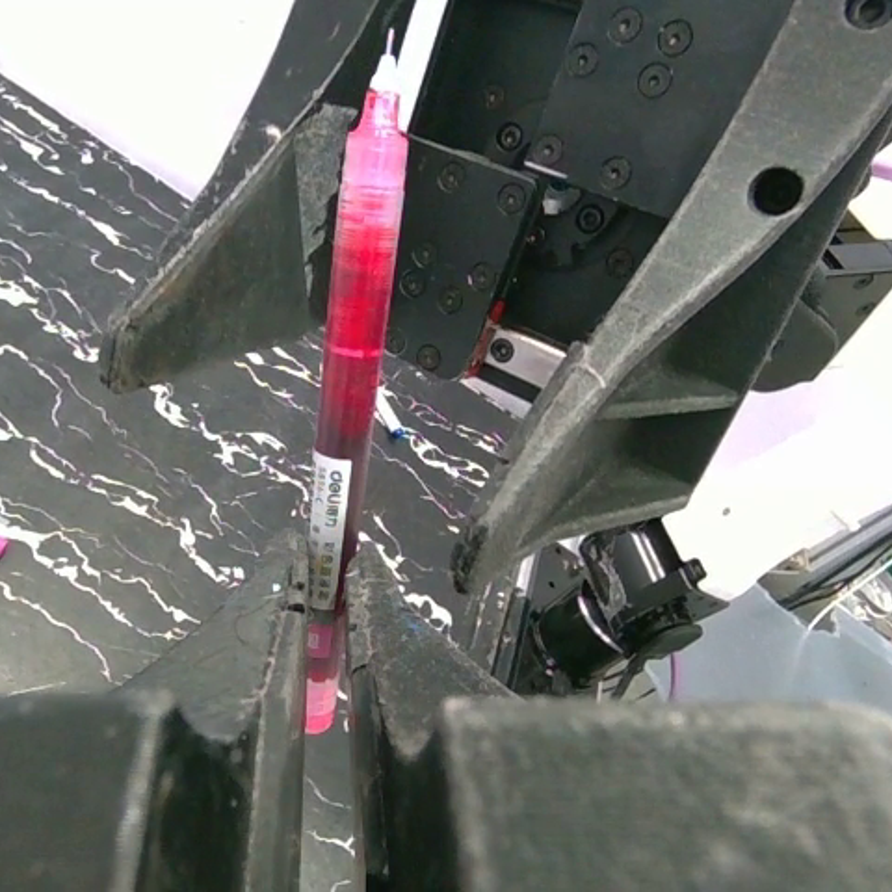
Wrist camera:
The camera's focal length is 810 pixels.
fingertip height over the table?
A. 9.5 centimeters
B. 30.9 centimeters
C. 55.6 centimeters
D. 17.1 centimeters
B. 30.9 centimeters
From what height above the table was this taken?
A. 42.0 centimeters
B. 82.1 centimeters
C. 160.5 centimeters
A. 42.0 centimeters
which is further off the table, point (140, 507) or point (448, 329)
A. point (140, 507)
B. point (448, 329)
B. point (448, 329)
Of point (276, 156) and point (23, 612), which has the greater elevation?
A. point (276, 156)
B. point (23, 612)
A. point (276, 156)
